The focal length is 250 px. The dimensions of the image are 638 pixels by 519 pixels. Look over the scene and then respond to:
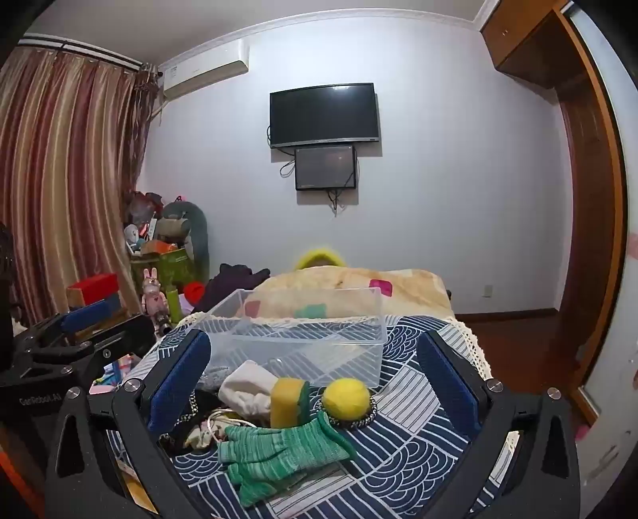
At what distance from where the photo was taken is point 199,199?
178.7 centimetres

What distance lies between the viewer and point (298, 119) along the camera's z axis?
1441 millimetres

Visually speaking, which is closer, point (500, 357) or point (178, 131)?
point (500, 357)

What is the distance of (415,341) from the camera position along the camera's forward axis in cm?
31.2

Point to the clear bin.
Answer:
[295,339]

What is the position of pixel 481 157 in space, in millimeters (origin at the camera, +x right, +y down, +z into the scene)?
(1173, -749, 1295)

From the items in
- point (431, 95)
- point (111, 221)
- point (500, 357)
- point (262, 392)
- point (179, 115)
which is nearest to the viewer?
point (262, 392)

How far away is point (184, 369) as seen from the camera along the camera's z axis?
3.25 inches

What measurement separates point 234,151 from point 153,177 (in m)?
0.898

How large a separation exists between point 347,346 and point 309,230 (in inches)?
57.83

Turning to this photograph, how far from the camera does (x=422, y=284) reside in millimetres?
845

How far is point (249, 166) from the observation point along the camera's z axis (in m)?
1.650

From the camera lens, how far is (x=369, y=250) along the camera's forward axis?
1629 mm

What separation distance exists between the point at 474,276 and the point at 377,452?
1.740 metres

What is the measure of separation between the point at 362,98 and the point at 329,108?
0.228 meters

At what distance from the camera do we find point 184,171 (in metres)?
1.756

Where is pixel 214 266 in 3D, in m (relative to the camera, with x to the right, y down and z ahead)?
(-0.789, 0.013, 1.900)

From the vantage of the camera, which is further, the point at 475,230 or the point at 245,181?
the point at 245,181

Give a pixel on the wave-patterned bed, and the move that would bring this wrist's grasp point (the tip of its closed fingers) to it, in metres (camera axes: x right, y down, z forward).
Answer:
(419, 419), offset (0.109, 0.121, 0.070)
